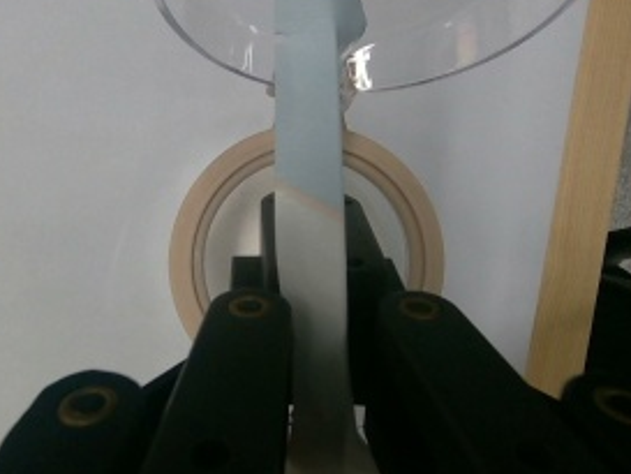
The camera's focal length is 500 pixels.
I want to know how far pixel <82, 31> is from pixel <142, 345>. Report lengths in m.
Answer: around 0.146 m
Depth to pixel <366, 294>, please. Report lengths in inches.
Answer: around 3.5 in
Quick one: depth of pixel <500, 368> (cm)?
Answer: around 6.6 cm
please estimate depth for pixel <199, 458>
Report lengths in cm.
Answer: around 5.2 cm
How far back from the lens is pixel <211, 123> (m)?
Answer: around 0.229 m
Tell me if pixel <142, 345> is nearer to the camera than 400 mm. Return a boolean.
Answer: true
